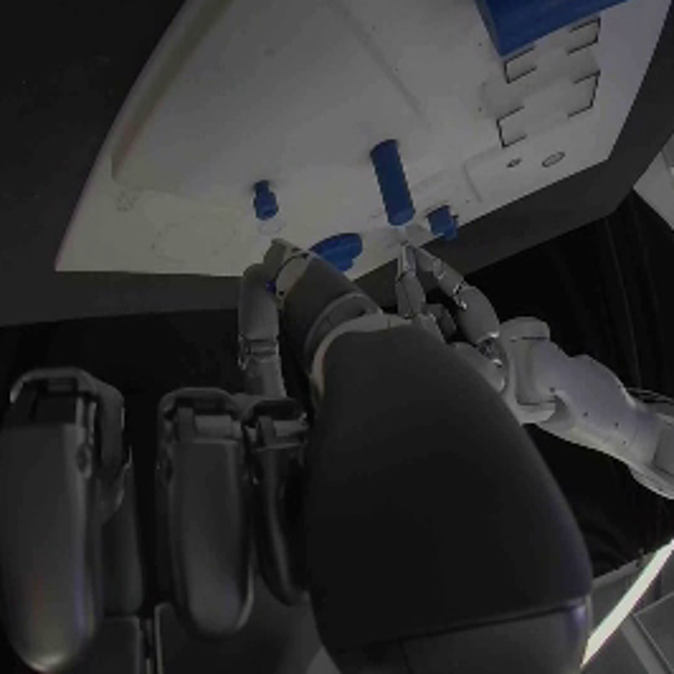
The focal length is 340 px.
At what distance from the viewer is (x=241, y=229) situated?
250 millimetres

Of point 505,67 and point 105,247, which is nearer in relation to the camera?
point 505,67

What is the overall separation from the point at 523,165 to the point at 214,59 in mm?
290

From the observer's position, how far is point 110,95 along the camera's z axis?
114mm

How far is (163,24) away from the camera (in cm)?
10.0

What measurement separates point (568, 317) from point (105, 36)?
67.87 inches

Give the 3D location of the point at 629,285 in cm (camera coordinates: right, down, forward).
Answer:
(140.4, -21.8, 127.8)

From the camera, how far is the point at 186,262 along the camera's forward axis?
267mm

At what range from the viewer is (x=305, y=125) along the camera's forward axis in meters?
0.152

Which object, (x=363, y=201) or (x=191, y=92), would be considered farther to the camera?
(x=363, y=201)

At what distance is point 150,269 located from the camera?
0.255 meters

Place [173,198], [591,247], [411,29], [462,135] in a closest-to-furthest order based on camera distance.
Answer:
[411,29]
[173,198]
[462,135]
[591,247]

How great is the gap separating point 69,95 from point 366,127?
14.3cm

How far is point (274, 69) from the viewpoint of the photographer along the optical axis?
0.383 ft

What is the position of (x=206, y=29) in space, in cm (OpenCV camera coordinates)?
(-4.3, -8.3, 9.2)

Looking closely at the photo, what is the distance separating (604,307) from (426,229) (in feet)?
5.225

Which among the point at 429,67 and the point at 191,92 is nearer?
the point at 191,92

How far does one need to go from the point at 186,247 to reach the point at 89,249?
0.073 meters

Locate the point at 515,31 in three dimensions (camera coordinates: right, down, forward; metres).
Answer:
(0.069, -0.095, 0.102)

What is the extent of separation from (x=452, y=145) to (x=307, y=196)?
112 mm

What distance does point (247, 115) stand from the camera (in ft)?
0.435

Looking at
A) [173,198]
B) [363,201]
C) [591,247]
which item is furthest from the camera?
[591,247]

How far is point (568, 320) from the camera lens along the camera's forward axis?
1367 mm
